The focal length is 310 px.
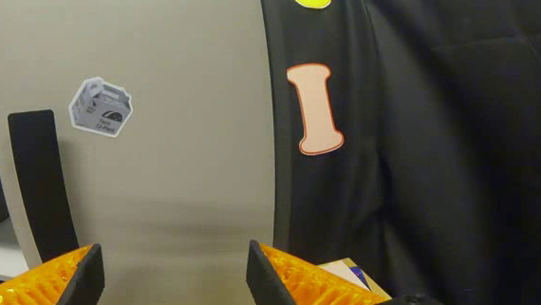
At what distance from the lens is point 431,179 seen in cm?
87.3

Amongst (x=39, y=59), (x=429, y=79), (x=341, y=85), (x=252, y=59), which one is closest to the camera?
(x=39, y=59)

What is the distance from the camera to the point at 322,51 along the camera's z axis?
976 millimetres

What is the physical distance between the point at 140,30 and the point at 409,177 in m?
0.96

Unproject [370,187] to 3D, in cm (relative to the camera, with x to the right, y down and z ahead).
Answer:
(37.0, 14.7, 105.7)

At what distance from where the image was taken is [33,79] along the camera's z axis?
0.625 ft

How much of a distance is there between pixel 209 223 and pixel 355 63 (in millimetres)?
941

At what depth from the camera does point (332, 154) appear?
101.1cm

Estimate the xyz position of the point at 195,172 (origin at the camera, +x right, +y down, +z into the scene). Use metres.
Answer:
(-0.070, 0.022, 0.276)

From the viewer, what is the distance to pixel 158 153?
0.26 m

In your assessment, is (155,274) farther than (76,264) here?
Yes

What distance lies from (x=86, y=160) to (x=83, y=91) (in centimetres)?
6.9

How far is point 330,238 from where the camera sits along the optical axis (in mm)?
1058

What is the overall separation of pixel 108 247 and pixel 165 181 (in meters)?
0.10

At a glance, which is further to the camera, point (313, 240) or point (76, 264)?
point (313, 240)

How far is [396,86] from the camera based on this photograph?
3.174ft

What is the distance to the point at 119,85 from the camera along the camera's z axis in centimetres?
22.5

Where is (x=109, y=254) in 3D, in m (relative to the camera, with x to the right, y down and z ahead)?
(-0.152, 0.122, 0.258)

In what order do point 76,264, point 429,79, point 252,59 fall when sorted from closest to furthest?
point 76,264 → point 252,59 → point 429,79

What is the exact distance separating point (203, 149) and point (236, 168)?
41 millimetres

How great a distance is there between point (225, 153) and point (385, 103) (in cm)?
87.5

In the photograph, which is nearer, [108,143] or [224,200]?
[108,143]

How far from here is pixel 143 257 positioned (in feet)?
0.90
